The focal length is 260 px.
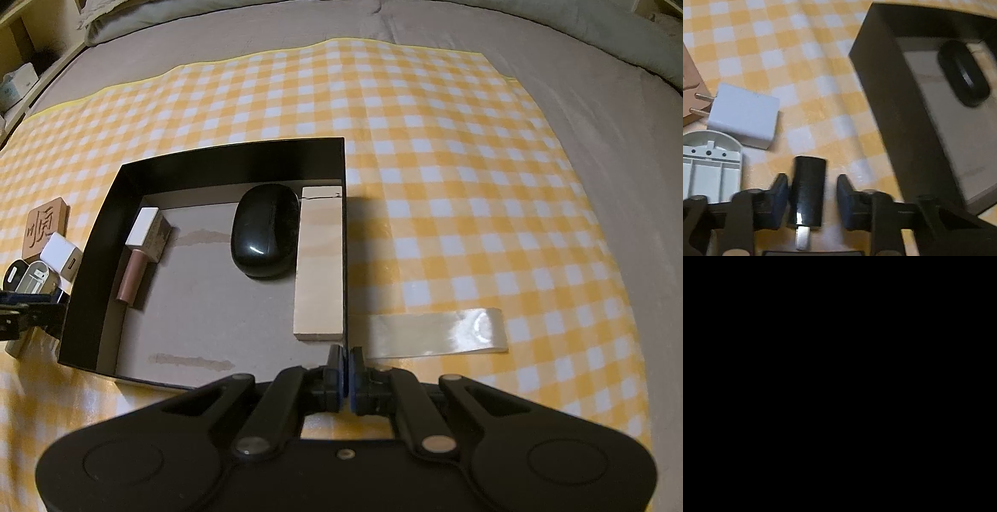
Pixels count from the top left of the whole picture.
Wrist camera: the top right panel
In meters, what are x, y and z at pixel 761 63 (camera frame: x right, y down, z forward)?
(-0.068, -0.056, 0.218)

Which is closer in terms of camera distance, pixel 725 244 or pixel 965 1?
pixel 725 244

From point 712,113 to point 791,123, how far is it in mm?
65

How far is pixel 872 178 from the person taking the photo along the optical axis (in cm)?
20.4

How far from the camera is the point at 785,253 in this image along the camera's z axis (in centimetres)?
6.4

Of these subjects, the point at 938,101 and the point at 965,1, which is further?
the point at 965,1

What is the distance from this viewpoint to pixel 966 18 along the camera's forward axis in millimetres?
254

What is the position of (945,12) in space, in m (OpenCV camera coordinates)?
(0.112, -0.116, 0.234)

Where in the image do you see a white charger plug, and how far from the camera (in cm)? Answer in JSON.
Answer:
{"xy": [743, 116], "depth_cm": 16.7}

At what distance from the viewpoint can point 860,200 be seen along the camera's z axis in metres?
0.116

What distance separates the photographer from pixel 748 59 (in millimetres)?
215

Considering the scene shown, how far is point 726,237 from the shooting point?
6.9cm

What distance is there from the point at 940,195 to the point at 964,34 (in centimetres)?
21.6

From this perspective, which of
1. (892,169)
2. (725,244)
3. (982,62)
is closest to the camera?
(725,244)

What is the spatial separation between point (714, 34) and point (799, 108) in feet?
0.367

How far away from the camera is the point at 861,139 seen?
0.218m

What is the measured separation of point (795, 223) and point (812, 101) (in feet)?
0.357

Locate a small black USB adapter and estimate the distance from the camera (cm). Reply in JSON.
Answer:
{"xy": [807, 191], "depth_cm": 14.8}

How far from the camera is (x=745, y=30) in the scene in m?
0.227
